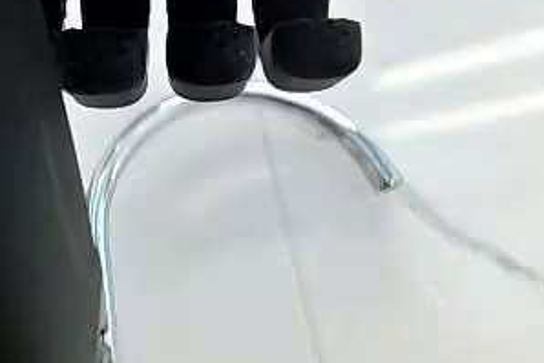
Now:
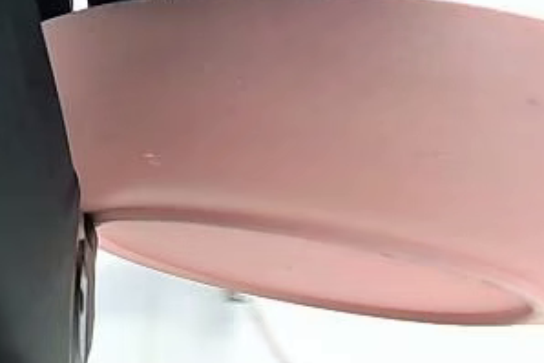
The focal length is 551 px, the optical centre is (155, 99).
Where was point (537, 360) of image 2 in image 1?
out of view
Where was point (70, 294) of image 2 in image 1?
on the gripper
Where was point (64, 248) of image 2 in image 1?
on the gripper
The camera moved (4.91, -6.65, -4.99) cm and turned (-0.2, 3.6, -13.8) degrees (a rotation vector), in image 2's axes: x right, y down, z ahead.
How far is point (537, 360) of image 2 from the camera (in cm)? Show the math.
In image 1: out of view, so can't triangulate
Depth by eye ≈ 38.4 cm
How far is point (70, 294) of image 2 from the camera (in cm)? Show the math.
In image 1: it moves with the camera, so can't triangulate
Depth by eye ≈ 7.9 cm
